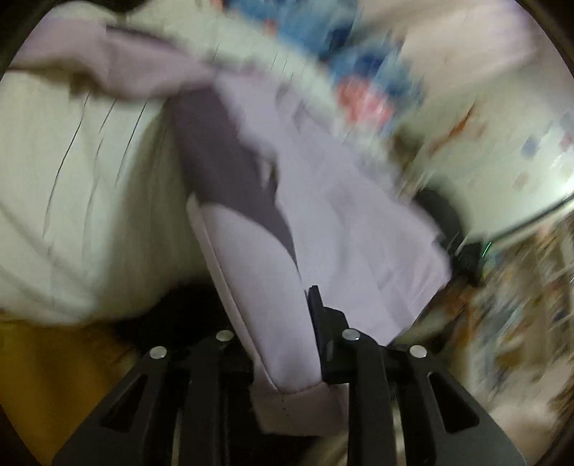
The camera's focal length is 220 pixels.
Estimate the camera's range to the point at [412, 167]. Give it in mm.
1063 millimetres
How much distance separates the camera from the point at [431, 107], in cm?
130.6 centimetres
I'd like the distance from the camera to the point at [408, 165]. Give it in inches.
41.7 inches
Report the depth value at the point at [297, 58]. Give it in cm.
77.3 centimetres
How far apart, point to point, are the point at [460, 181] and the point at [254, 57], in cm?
161.2 centimetres
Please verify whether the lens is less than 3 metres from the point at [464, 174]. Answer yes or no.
yes
